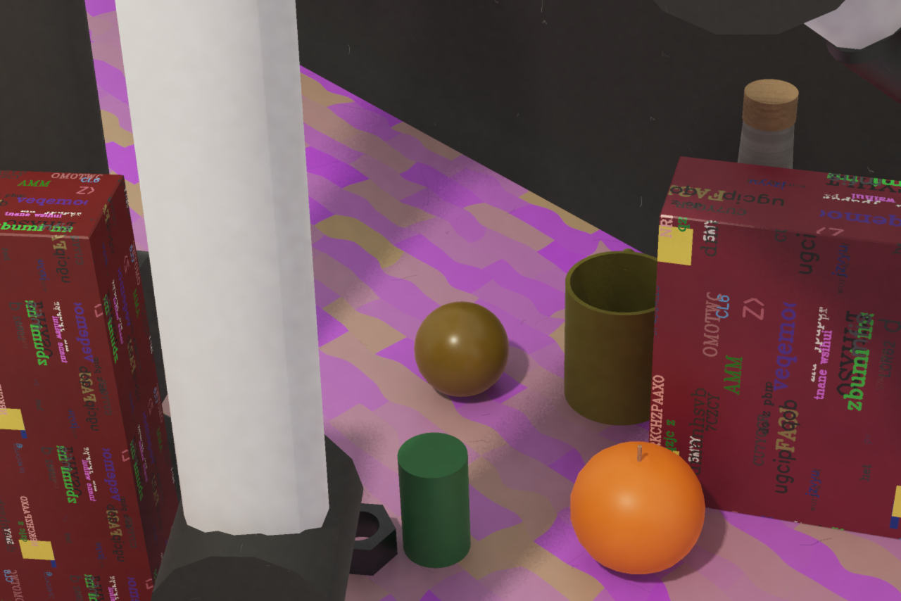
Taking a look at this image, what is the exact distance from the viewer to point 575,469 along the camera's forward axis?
40.43 inches

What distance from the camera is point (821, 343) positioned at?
2.970 feet

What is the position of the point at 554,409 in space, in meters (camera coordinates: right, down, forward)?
(0.067, 0.070, 1.076)

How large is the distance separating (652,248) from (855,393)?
0.401 m

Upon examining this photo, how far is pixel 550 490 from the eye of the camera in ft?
3.321

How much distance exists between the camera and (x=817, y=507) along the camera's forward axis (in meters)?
0.970

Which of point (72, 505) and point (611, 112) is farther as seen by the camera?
point (611, 112)

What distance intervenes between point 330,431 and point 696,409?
0.804 ft

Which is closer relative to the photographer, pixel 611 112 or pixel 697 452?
pixel 697 452

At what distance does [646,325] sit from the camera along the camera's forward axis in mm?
1018

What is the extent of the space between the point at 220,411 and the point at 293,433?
36 mm

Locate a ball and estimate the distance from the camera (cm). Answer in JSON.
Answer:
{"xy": [461, 349], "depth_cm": 105.0}

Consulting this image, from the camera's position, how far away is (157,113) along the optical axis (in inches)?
24.51

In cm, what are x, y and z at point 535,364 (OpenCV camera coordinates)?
(5.7, 4.3, 111.6)

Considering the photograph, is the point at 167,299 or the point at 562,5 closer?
the point at 167,299

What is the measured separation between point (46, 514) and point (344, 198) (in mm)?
527

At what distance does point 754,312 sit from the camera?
2.973 feet

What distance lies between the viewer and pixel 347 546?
0.781 m
